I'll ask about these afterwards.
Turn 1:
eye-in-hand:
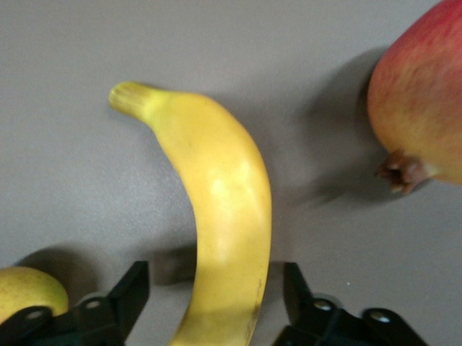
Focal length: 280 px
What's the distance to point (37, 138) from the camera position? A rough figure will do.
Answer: approx. 16 cm
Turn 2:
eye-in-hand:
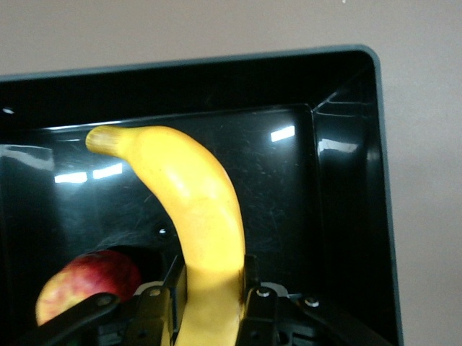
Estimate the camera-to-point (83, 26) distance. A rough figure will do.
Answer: approx. 26 cm
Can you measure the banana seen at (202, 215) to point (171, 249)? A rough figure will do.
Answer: approx. 14 cm
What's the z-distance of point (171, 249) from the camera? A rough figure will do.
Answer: approx. 26 cm
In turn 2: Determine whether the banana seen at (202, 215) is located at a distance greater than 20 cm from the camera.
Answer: no
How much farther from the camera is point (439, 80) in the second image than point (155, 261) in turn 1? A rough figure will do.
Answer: 11 cm
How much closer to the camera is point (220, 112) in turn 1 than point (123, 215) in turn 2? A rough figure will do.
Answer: 13 cm
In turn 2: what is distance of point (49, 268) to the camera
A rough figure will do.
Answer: approx. 26 cm
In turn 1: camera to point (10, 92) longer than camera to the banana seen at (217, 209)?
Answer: yes
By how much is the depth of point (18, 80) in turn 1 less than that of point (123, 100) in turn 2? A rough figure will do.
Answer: 5 cm
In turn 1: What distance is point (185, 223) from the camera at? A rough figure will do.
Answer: approx. 16 cm
